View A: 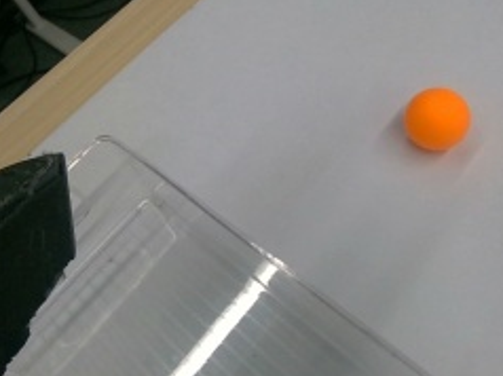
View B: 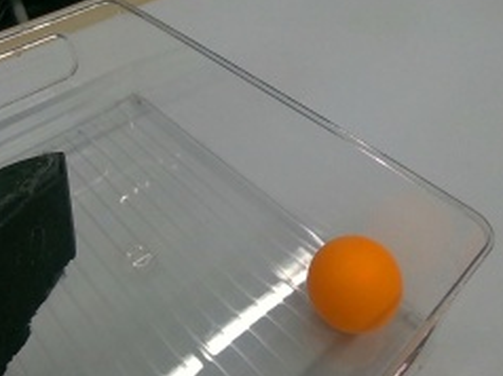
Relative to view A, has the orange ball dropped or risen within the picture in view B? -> Dropped
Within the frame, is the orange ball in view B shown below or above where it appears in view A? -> Below
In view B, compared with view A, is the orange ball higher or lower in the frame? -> Lower
